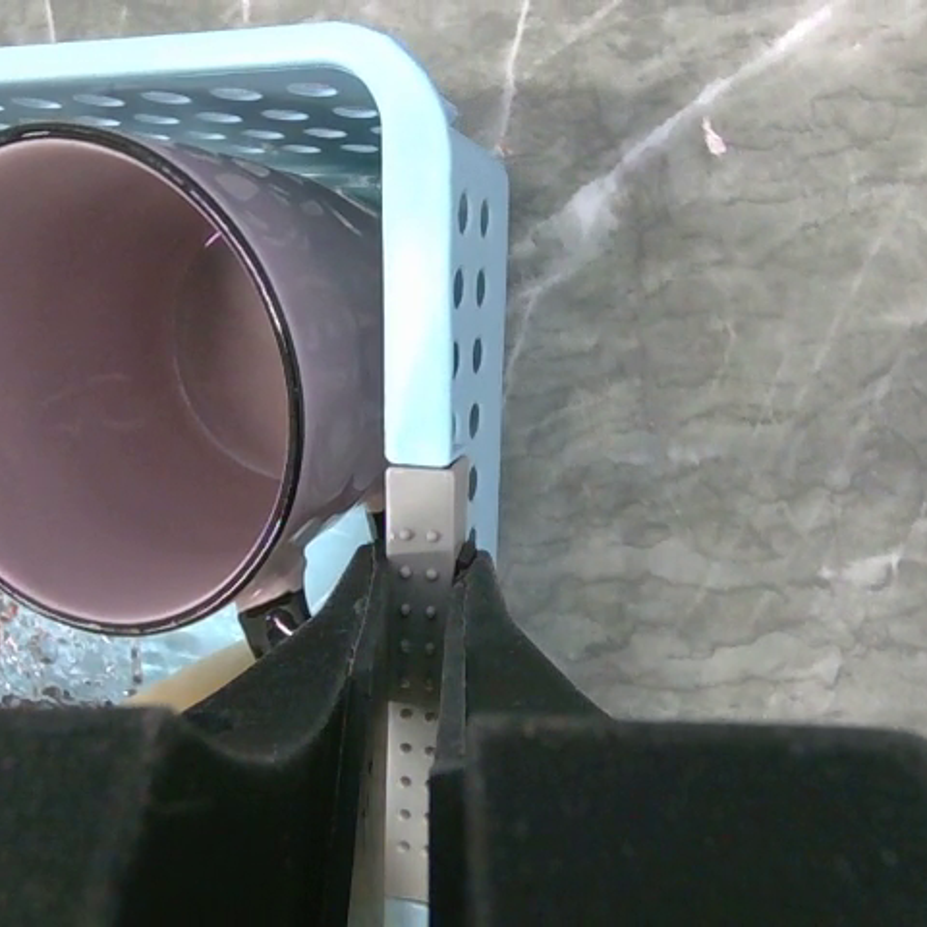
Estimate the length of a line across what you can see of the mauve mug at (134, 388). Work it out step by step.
Physical span ≈ 8.2 cm
Edge pixels: (134, 140), (134, 634)
Apparent span = 634 - 140 = 494 px
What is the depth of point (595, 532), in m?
0.211
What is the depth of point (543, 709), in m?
0.079
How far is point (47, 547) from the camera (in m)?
0.161
